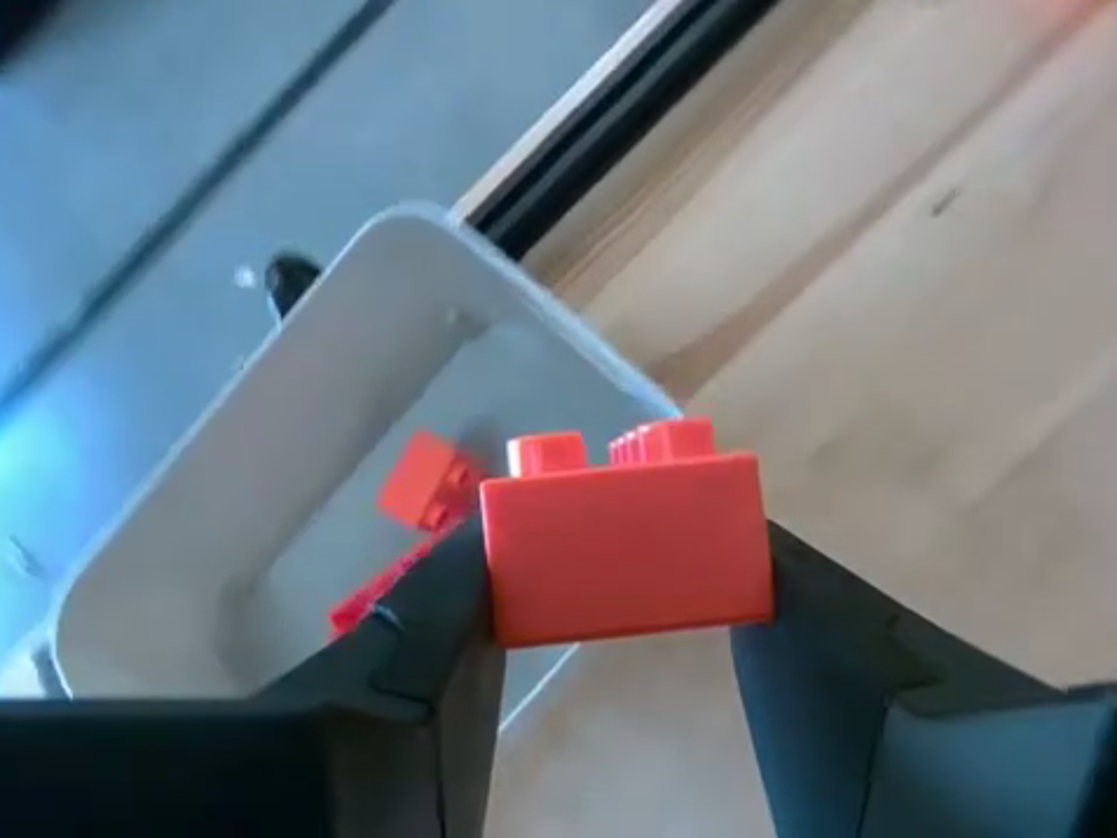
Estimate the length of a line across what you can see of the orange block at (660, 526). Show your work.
Physical span ≈ 3.2 cm
Opposite edges: (485, 545), (764, 516)
Span in the image = √((764 - 485)² + (545 - 516)²) = 281 px
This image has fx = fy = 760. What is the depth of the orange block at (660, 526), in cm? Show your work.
Distance = focal length × physical span / span in the image = 760 × 3.2 / 281 = 8.7 cm
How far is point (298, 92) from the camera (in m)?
1.650
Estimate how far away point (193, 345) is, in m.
1.568
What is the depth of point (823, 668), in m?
0.072
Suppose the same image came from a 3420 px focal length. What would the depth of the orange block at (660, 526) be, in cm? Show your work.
Distance = focal length × physical span / span in the image = 3420 × 3.2 / 281 = 38.9 cm
